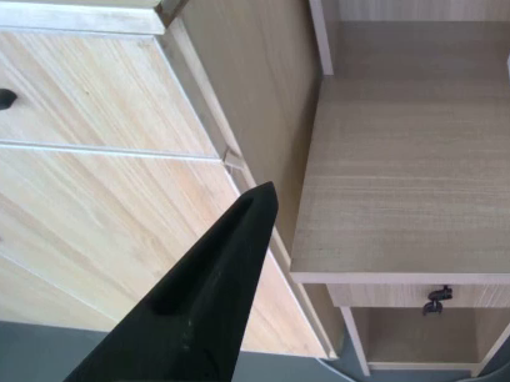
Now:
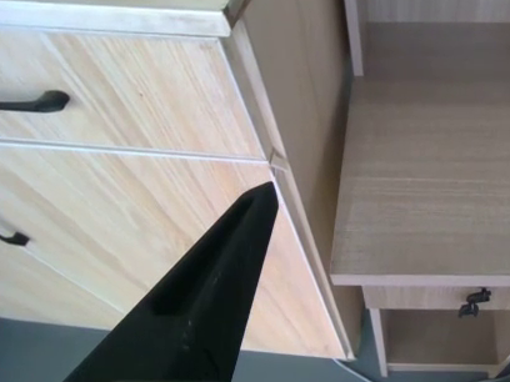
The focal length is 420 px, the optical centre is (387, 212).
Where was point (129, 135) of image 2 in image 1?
[81, 133]
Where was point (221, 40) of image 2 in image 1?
[158, 38]
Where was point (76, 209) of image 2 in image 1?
[40, 208]
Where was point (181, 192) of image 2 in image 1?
[141, 191]
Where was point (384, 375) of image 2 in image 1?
[366, 374]
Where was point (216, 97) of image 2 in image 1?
[161, 95]
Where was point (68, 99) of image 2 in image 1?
[15, 97]
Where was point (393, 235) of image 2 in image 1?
[354, 233]
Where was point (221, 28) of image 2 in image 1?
[155, 25]
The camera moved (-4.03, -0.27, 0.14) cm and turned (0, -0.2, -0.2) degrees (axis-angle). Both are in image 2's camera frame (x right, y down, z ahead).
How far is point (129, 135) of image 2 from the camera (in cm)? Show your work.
Same point in image 1: (81, 133)
Lens distortion: small
Without the rotation = (81, 133) rotated by (0, 0.2, 0.2) degrees = (84, 132)
Parallax in x = 84 - 129 = -45 px
Pixels from centre = 84 - 387 = -303 px
Depth = (focal length * move right - pixels from centre * move ahead) / parallax = (420 * (-4.03) - (-303) * 0.14) / (-45) = (-1692.6 - (-42.42)) / (-45) = -1650.18 / (-45) = 36.7 cm
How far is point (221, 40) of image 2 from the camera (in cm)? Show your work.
Same point in image 1: (158, 38)
Lens distortion: small
Without the rotation = (158, 38) rotated by (0, 0.2, 0.2) degrees = (161, 38)
Parallax in x = 161 - 221 = -60 px
Pixels from centre = 161 - 387 = -226 px
Depth = (focal length * move right - pixels from centre * move ahead) / parallax = (420 * (-4.03) - (-226) * 0.14) / (-60) = (-1692.6 - (-31.64)) / (-60) = -1660.96 / (-60) = 27.7 cm
